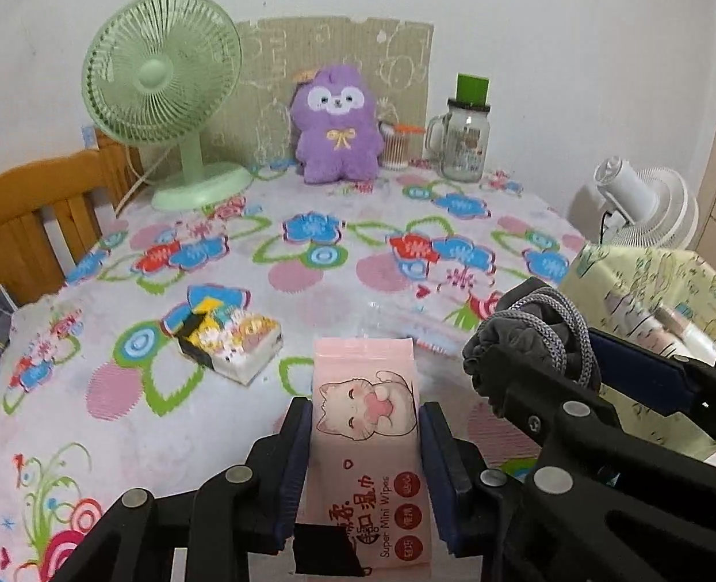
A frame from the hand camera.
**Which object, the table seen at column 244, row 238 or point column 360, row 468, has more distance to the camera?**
table seen at column 244, row 238

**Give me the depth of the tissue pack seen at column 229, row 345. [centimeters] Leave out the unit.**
23.1

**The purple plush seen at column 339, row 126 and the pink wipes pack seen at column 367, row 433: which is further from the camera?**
purple plush

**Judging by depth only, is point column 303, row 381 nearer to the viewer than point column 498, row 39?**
Yes.

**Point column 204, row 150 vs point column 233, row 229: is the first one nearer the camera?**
No.

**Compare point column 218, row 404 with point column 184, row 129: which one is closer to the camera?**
point column 218, row 404

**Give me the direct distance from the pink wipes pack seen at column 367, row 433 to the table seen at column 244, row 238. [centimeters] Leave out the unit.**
33.4

